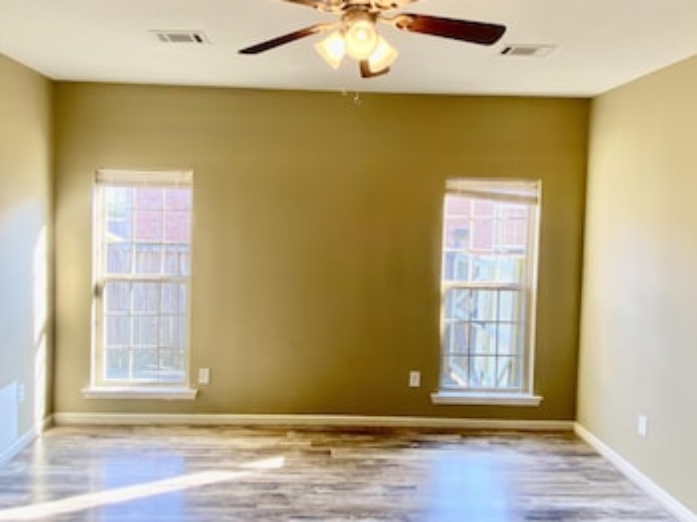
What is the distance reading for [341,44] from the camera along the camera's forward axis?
192 centimetres

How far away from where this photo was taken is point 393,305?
15.1 ft

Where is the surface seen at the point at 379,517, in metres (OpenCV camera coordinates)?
(0.16, 1.42, 3.24)

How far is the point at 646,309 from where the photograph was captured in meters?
3.79

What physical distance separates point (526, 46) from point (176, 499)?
3262 mm

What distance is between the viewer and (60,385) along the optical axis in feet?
14.6

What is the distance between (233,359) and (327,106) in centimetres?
214

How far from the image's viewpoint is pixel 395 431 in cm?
457

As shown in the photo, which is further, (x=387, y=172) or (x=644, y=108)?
(x=387, y=172)

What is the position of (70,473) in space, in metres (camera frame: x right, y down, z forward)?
(-1.78, 1.35, 3.61)

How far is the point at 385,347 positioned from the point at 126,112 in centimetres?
275

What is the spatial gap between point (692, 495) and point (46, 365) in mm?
4397

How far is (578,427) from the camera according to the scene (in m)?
4.67

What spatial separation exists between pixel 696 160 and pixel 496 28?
212 cm

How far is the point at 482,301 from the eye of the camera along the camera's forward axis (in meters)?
4.72

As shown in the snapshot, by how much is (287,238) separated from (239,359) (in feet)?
3.43

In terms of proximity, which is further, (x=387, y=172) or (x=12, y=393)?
(x=387, y=172)

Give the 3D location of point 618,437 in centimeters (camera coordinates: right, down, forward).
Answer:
(187, 122, 409)

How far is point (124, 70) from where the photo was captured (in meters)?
3.86

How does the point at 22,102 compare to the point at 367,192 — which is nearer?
the point at 22,102

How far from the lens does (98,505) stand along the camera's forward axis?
127 inches
